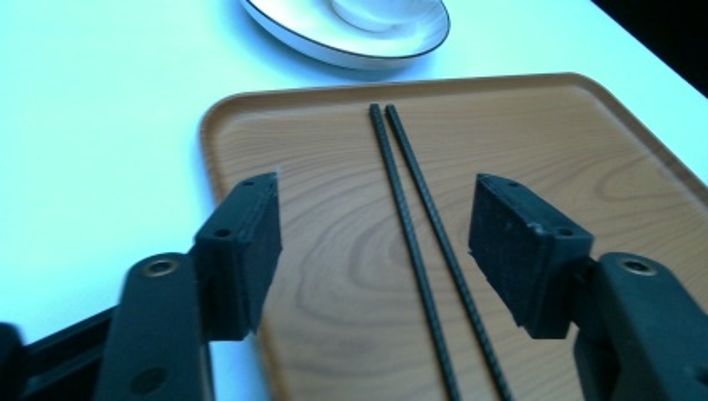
Find the depth of the point at 431,187. (in centimeters) -> roughly 22.9 cm
Find the depth of the point at 221,316. (in centimeters) -> roughly 7.7 cm
Find the depth of the point at 80,44. (in centimeters) -> roughly 21.6 cm
